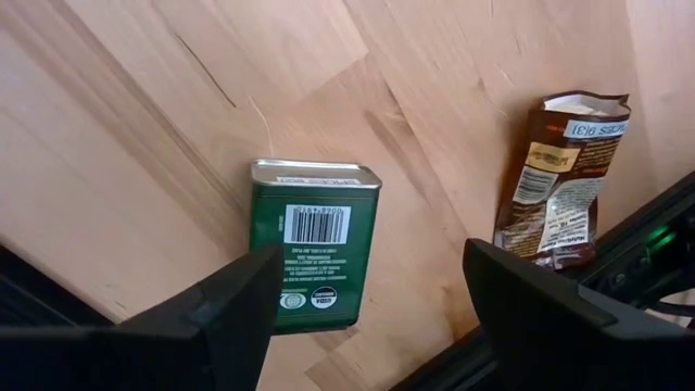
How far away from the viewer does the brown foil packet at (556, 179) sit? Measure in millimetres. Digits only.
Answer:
199
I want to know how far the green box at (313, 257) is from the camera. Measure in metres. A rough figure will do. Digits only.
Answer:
0.16
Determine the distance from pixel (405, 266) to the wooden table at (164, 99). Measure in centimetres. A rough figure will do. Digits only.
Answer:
16
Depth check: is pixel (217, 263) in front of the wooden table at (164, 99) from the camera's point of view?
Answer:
no
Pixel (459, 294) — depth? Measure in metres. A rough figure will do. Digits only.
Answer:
0.23
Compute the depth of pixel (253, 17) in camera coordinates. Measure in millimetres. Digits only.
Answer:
151
